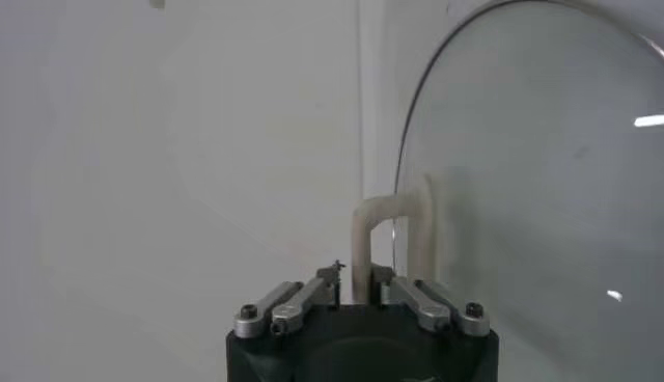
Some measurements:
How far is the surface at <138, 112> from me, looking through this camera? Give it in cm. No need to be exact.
48
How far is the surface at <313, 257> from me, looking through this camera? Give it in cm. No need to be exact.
55
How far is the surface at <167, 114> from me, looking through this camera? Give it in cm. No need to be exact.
49
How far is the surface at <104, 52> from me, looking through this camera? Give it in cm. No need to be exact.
47
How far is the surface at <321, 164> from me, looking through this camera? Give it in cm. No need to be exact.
54
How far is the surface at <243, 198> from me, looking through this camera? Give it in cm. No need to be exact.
52
